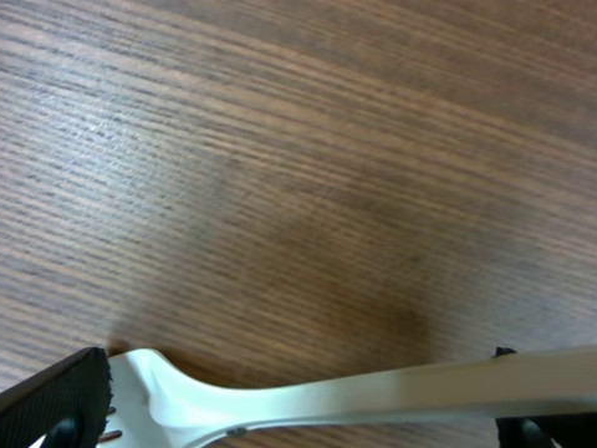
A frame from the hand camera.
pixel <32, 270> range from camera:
0.102 m
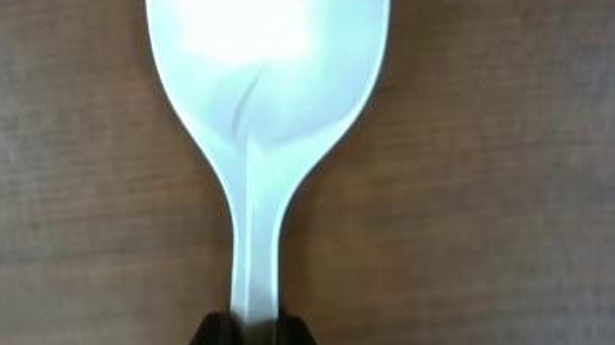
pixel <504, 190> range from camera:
0.097 m
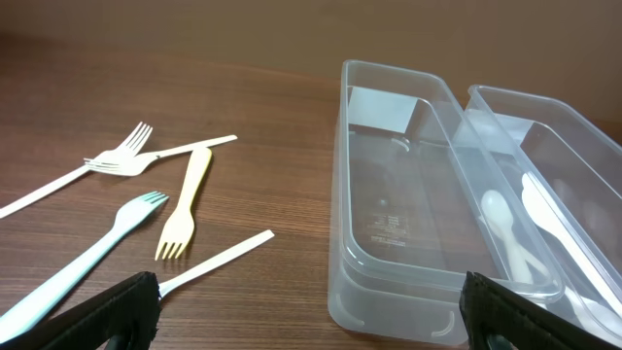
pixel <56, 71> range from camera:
0.473 m
